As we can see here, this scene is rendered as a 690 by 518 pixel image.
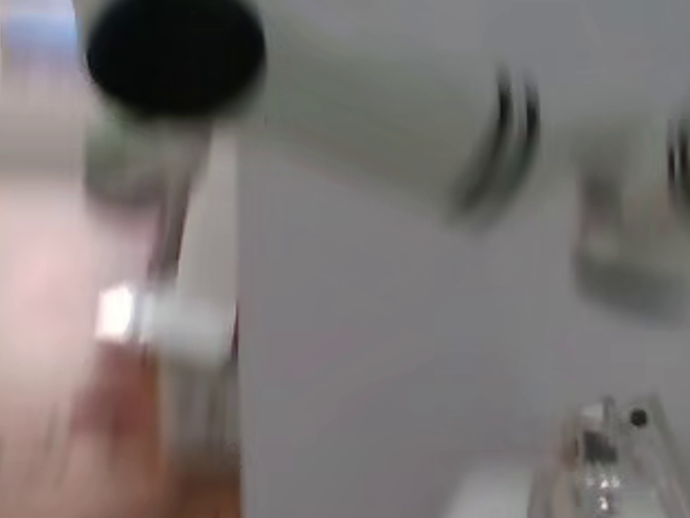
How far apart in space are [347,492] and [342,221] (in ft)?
0.582

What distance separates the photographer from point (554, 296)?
77.0 centimetres

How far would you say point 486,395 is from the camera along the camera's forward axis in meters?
0.799

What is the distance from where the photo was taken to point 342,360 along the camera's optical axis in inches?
32.41

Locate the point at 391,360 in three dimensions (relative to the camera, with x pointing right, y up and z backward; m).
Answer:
(0.028, -0.061, -0.813)

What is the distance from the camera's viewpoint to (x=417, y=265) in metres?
0.789

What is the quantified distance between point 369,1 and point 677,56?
0.169 m

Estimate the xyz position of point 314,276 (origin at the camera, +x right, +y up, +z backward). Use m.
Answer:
(-0.019, -0.011, -0.812)

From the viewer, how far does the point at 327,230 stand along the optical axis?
2.621ft

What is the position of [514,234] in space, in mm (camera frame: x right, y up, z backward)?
(97, 14, -765)

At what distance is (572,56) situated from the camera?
0.716 metres

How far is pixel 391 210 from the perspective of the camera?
783mm

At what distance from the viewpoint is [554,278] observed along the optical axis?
30.18 inches

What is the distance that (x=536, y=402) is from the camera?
79.2 cm

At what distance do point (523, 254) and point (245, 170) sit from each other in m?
0.173
